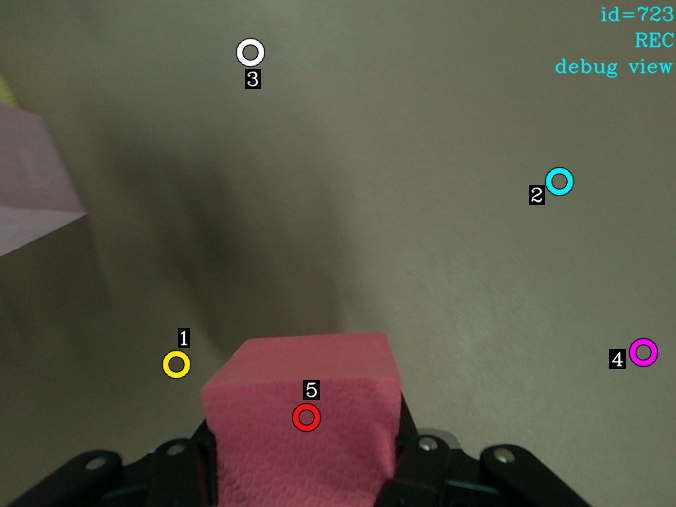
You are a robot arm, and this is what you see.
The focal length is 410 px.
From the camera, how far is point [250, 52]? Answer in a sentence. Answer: The camera is separated from point [250, 52] by 22.4 cm.
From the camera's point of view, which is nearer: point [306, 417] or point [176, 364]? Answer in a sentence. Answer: Between point [176, 364] and point [306, 417], the nearer to the camera turns out to be point [306, 417].
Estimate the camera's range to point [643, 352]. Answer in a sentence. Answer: The distance from the camera to point [643, 352] is 22.4 cm.
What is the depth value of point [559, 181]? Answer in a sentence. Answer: Point [559, 181] has a depth from the camera of 22.1 cm.
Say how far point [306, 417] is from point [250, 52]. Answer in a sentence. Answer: In the real scene, point [306, 417] and point [250, 52] are separated by 19.6 cm, point to point.
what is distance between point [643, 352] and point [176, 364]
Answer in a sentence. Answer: The segment joining point [643, 352] and point [176, 364] has a length of 26.3 cm.
